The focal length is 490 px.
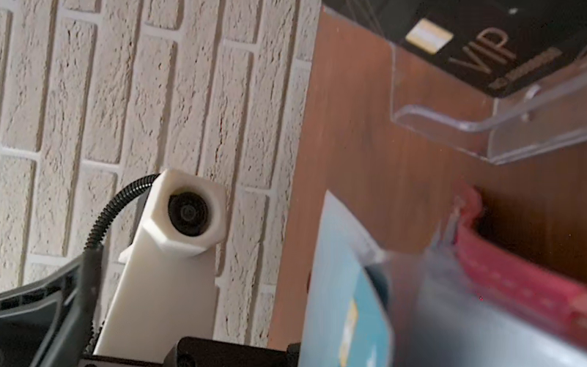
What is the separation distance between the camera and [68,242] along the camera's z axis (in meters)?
0.577

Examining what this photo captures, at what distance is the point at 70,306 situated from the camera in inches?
4.31

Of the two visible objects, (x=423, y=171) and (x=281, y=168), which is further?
(x=281, y=168)

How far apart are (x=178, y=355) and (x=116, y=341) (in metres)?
0.033

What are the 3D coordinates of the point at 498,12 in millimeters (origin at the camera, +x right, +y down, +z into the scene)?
(41, -32, 102)

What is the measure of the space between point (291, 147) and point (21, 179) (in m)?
0.314

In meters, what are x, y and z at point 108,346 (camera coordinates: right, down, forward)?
(-0.076, 0.063, 0.198)

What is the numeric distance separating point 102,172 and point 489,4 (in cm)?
54.9

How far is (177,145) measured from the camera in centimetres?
59.7

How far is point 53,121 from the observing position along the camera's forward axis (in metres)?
0.574

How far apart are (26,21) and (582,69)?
0.608m

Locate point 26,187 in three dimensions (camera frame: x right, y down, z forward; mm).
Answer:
(-306, 6, 569)

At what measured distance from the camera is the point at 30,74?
22.46 inches

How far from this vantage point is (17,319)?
136mm

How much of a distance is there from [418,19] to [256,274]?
0.524 metres

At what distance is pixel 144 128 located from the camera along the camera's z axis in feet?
1.936

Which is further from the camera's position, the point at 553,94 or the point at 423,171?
the point at 423,171

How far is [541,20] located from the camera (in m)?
0.099

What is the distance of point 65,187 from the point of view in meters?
0.576

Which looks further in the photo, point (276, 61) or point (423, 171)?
point (276, 61)

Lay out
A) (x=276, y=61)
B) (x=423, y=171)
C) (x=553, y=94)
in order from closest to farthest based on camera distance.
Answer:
(x=553, y=94) → (x=423, y=171) → (x=276, y=61)

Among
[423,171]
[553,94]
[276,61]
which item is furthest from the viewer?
[276,61]

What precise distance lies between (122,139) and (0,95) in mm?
138
